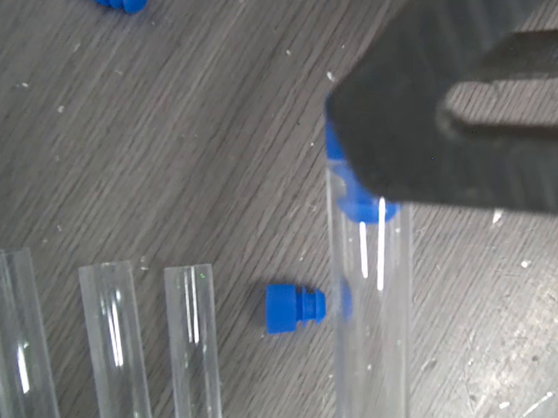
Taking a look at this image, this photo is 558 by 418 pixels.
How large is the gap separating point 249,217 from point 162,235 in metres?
0.031

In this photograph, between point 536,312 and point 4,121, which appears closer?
point 536,312

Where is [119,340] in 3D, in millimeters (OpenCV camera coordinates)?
(-55, 44, 164)

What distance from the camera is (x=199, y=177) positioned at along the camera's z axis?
167mm

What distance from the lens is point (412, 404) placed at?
5.97 inches

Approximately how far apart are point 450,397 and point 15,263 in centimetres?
16.3

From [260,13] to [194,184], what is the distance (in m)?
0.064

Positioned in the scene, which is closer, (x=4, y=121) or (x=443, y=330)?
(x=443, y=330)

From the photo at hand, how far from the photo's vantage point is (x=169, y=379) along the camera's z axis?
16.1cm

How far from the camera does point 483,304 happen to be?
0.504 ft

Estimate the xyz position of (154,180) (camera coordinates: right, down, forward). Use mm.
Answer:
(-42, -9, 168)

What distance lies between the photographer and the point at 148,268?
16.5cm

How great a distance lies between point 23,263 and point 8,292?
0.010 meters

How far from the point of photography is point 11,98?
174 mm

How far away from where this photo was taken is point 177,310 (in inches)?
6.42

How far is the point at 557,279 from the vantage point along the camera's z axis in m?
0.152
